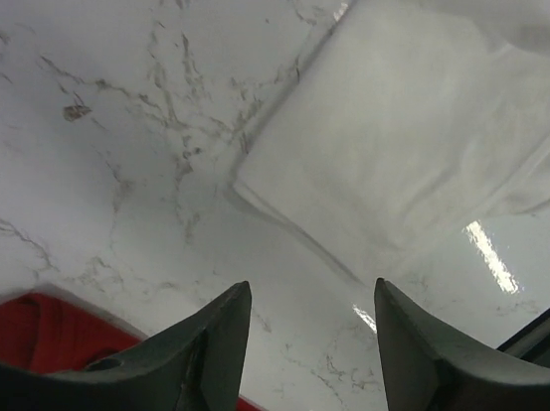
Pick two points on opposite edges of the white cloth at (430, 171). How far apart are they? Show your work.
True size ~ 14.2 cm
Edges: (357, 276), (517, 48)
Apparent size = sqrt((517 - 357)**2 + (276 - 48)**2) = 279 px
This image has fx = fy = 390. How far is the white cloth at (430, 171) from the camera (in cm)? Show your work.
Depth = focal length * true size / apparent size = 390 * 14.2 / 279 = 19.8 cm
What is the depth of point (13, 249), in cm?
17.3
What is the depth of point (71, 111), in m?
0.157
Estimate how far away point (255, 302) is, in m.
0.215
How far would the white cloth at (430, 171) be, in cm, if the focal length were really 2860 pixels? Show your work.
Depth = focal length * true size / apparent size = 2860 * 14.2 / 279 = 145.6 cm
